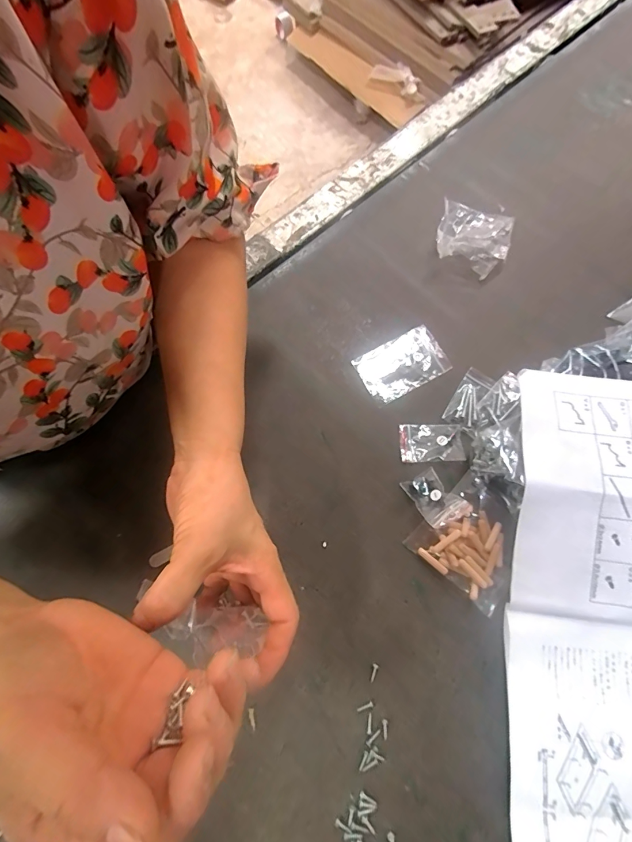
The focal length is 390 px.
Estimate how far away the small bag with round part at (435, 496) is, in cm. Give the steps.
Edges: (399, 484), (472, 510)
Real span ≈ 7.1 cm
Span in the image = √((472 − 399)² + (510 − 484)²) = 77 px
Distance from the camera = focal length × real span / span in the image = 390 × 7.1 / 77 = 36.0 cm
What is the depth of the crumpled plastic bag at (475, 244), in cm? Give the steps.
Edges: (436, 232), (508, 252)
Real span ≈ 8.7 cm
Span in the image = √((508 − 436)² + (252 − 232)²) = 75 px
Distance from the camera = focal length × real span / span in the image = 390 × 8.7 / 75 = 45.2 cm
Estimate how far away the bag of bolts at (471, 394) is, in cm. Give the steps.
Edges: (477, 370), (450, 424)
Real span ≈ 6.1 cm
Span in the image = √((477 − 450)² + (424 − 370)²) = 60 px
Distance from the camera = focal length × real span / span in the image = 390 × 6.1 / 60 = 39.6 cm
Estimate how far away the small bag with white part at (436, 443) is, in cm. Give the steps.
Edges: (399, 445), (462, 443)
Real span ≈ 6.2 cm
Span in the image = √((462 − 399)² + (445 − 443)²) = 63 px
Distance from the camera = focal length × real span / span in the image = 390 × 6.2 / 63 = 38.4 cm
